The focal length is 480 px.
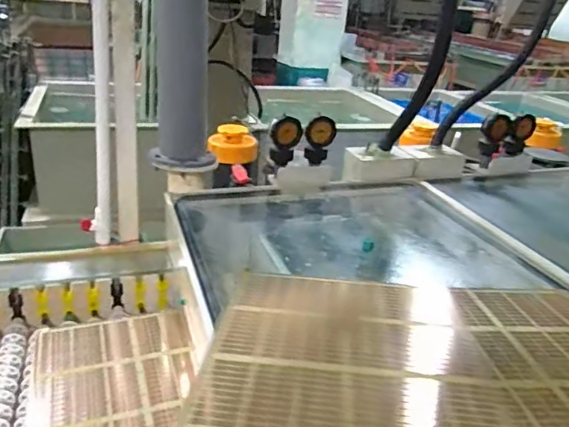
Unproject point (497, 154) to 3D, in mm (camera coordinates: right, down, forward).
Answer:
(600, -165, 1358)

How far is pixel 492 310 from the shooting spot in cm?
70.2

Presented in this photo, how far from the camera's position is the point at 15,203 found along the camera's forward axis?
91.02 inches

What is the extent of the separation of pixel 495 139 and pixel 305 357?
3.317ft

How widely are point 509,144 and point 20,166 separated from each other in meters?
2.077

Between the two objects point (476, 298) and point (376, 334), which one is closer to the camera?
point (376, 334)

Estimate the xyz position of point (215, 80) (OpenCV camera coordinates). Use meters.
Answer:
(-0.302, -0.583, 2.111)

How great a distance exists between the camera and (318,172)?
1.188 metres

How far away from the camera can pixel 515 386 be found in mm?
537

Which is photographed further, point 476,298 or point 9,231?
point 9,231

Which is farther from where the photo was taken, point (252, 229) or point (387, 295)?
point (252, 229)

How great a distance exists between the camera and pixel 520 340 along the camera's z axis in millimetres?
627

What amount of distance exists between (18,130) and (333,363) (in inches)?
83.65

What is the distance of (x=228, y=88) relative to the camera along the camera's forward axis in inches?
84.86

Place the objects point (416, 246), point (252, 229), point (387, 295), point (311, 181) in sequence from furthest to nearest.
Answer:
point (311, 181) > point (252, 229) > point (416, 246) > point (387, 295)

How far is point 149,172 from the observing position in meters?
1.136

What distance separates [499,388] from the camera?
52.7 cm

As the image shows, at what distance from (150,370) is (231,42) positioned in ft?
5.173

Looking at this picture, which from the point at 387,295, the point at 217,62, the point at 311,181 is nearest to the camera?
the point at 387,295

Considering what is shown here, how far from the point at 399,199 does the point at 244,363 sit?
0.778 meters

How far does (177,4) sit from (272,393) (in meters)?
0.834

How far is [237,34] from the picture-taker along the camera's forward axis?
2.023 meters

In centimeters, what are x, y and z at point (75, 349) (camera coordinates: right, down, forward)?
(-36.4, 23.7, 83.9)
